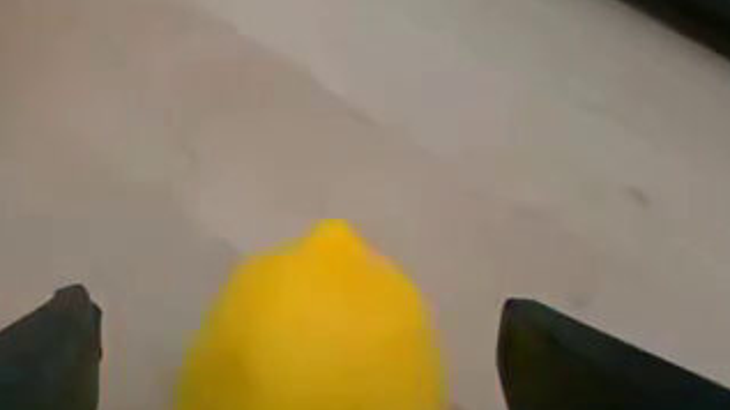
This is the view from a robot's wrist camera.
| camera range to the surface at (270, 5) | 18.8 centimetres. |
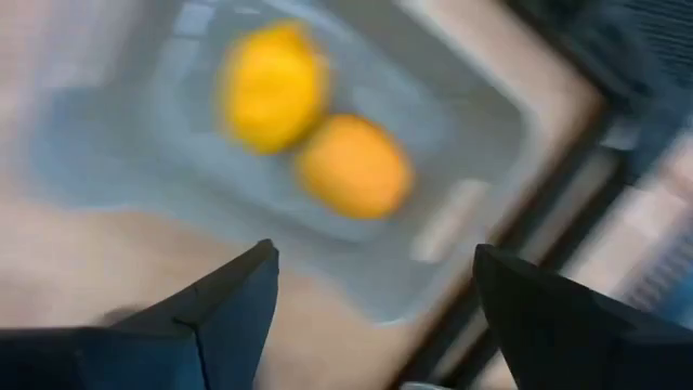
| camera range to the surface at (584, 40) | 22.4 centimetres. |
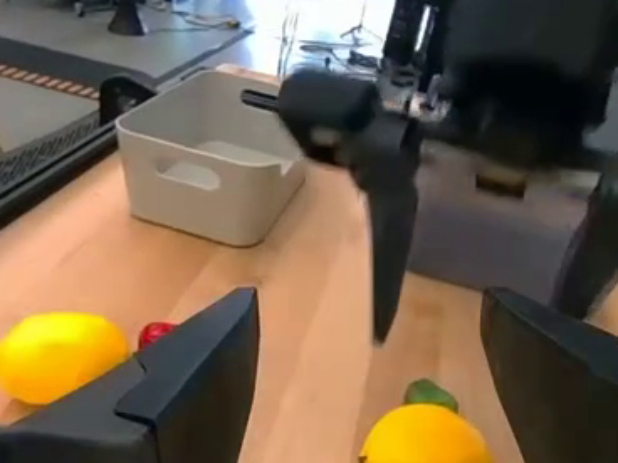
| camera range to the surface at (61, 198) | 47.9 centimetres. |
